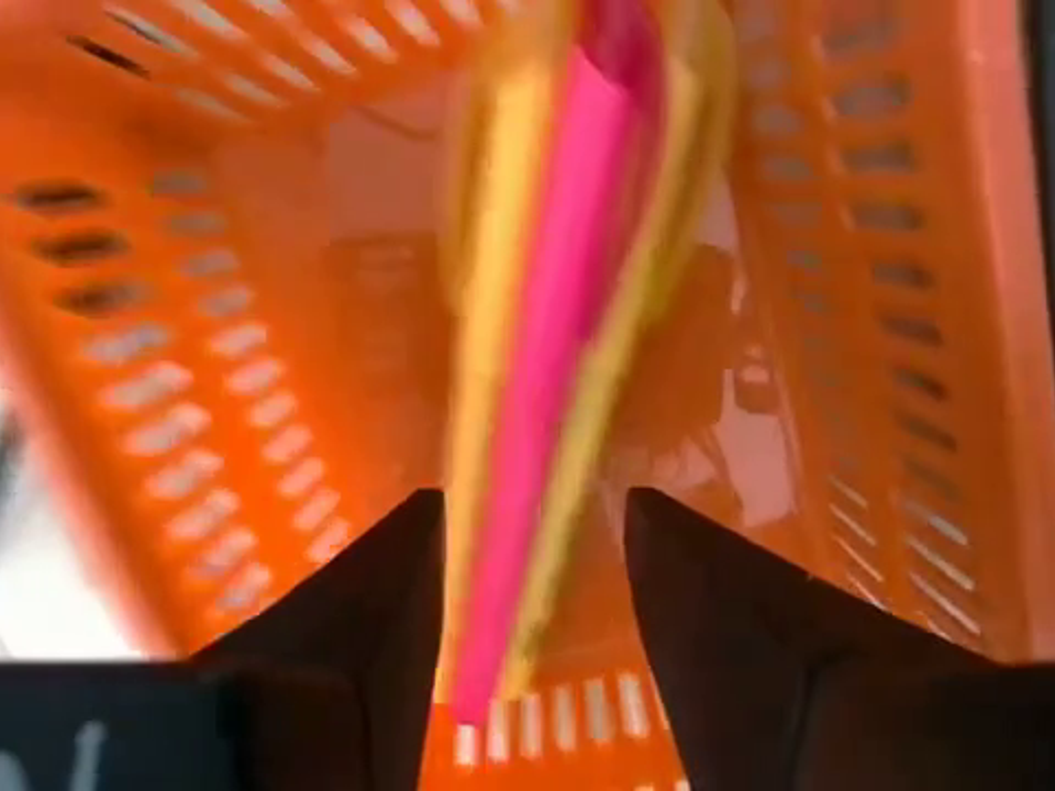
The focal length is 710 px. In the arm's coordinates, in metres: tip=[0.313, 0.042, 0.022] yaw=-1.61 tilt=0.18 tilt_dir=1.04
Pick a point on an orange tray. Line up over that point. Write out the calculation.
Orange tray: at (163, 330)
Going straight down, the gripper lands at: (547, 493)
Error right in the picture ≈ -0.055 m
Error up in the picture ≈ 0.030 m
Picture right, in the arm's axes = (cos(yaw), sin(yaw)) = (cos(-1.61), sin(-1.61)) = (-0.039, -0.999)
Picture up, in the arm's axes = (-sin(yaw), cos(yaw)) = (0.999, -0.039)
Move = error right × picture right + error up × picture up = -0.055 × (-0.039, -0.999) + 0.030 × (0.999, -0.039) = (0.032, 0.054) m
Target = tip + move = (0.313, 0.042) + (0.032, 0.054) = (0.345, 0.096) m
Length of the move = √(0.032² + 0.054²) = 0.063 m
Lined up before moving (within 0.02 m)? 0.063 ≥ 0.02, so no
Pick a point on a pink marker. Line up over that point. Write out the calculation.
Pink marker: at (550, 376)
Going straight down, the gripper lands at: (547, 493)
Error right in the picture ≈ 0.000 m
Error up in the picture ≈ 0.021 m
Picture right, in the arm's axes = (cos(yaw), sin(yaw)) = (cos(-1.61), sin(-1.61)) = (-0.039, -0.999)
Picture up, in the arm's axes = (-sin(yaw), cos(yaw)) = (0.999, -0.039)
Move = error right × picture right + error up × picture up = 0.000 × (-0.039, -0.999) + 0.021 × (0.999, -0.039) = (0.021, -0.001) m
Target = tip + move = (0.313, 0.042) + (0.021, -0.001) = (0.334, 0.041) m
Length of the move = √(0.021² + (-0.001)²) = 0.021 m
Lined up before moving (within 0.02 m)? 0.021 ≥ 0.02, so no
